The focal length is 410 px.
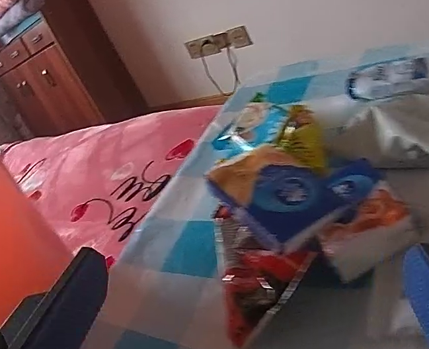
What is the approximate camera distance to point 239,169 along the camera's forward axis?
25.4 centimetres

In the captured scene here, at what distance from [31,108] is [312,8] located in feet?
6.097

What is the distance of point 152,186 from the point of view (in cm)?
66.3

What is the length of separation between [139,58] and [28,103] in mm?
859

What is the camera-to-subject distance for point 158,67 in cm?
206.3

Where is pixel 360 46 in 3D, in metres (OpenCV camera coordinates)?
(0.554, -0.490, 1.438)

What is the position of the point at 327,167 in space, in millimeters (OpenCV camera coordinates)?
(84, -5, 294)

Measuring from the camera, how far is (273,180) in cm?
24.1

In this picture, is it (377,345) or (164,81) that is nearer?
(377,345)

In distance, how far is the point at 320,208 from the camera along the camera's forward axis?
0.223 m

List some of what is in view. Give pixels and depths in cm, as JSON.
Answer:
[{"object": "wrappers", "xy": [295, 225], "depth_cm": 21.5}]

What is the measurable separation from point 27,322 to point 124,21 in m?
2.073

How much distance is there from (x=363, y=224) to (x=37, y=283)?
0.888 feet

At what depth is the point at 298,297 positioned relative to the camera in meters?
0.242

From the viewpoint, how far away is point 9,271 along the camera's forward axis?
11.82 inches

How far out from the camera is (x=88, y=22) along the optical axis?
197.8 centimetres

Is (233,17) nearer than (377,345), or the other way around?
(377,345)

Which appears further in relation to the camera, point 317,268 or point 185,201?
point 185,201
